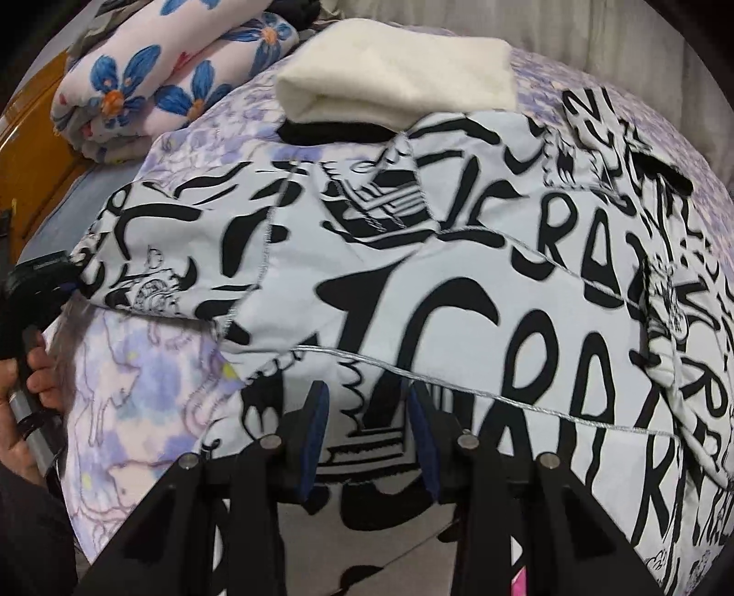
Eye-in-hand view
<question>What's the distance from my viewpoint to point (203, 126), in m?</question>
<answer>0.345</answer>
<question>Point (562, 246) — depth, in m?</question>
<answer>0.173</answer>
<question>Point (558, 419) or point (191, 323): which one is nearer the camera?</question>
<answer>point (558, 419)</answer>
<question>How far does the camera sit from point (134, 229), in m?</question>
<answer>0.162</answer>
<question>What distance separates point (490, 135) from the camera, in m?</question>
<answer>0.185</answer>
